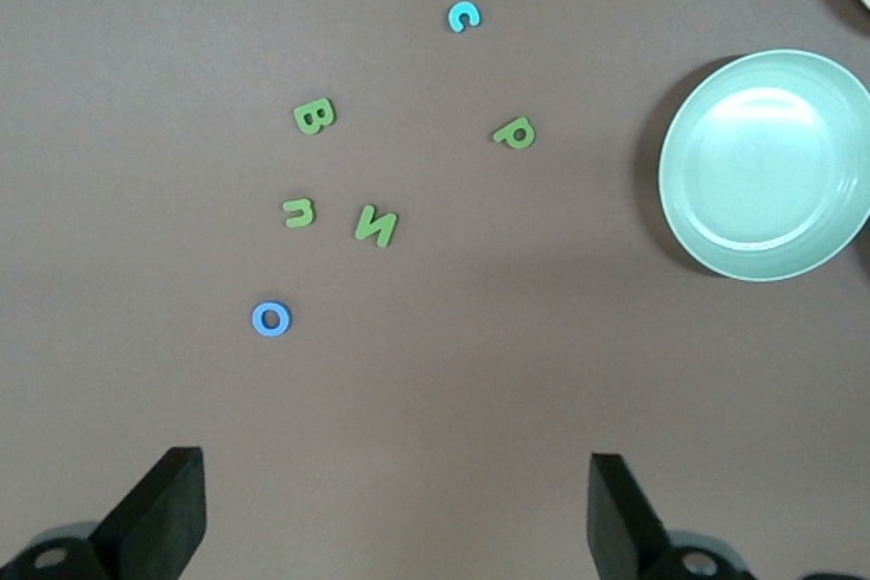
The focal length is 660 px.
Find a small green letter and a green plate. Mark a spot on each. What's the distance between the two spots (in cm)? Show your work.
Small green letter: pixel (316, 113), depth ≈ 55.2 cm
Green plate: pixel (773, 167), depth ≈ 57.5 cm
Gap across the image ≈ 40.2 cm
Depth gap = 57.5 - 55.2 = 2.3 cm
Distance = √(gap across the image² + depth gap²) = √(40.2² + 2.3²) = 40.3 cm
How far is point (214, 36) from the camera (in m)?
0.542
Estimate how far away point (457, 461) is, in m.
0.630
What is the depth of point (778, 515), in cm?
65.5
